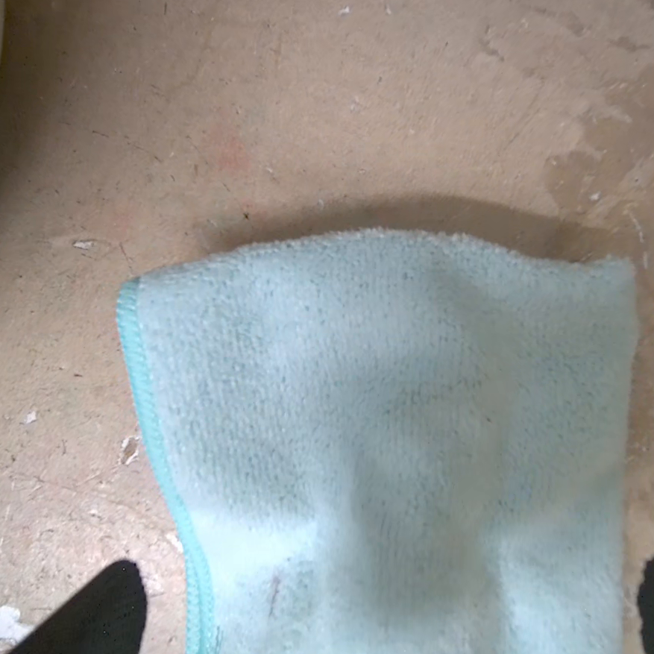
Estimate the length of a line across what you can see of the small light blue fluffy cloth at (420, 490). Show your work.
Physical size ≈ 13.6 cm
Endpoints: (162, 490), (622, 490)
Size in pixels = 622 - 162 = 460 px
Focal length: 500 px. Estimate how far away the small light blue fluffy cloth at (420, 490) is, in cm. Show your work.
Distance from the camera = focal length · physical size / size in pixels = 500 · 13.6 / 460 = 14.8 cm
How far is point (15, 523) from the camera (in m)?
0.18
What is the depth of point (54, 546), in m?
0.18
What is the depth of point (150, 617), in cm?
17.2
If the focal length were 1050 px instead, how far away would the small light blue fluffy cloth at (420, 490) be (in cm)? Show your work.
Distance from the camera = focal length · physical size / size in pixels = 1050 · 13.6 / 460 = 31.0 cm
